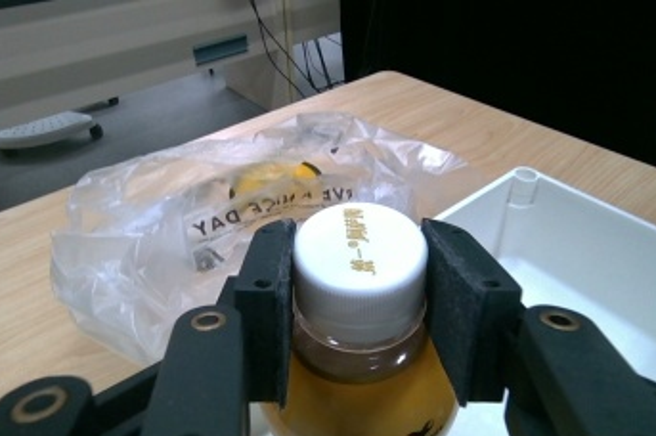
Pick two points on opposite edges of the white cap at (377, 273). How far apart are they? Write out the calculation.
Actual span ≈ 2.5 cm
Edge pixels: (295, 273), (423, 273)
Span in the image = 423 - 295 = 128 px
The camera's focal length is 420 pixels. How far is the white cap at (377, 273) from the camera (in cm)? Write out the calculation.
Depth = focal length × actual span / span in the image = 420 × 2.5 / 128 = 8.2 cm
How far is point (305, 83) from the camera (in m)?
1.847
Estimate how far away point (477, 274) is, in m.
0.074
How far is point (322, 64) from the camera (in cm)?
188.1
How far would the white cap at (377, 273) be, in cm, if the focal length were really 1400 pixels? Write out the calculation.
Depth = focal length × actual span / span in the image = 1400 × 2.5 / 128 = 27.3 cm
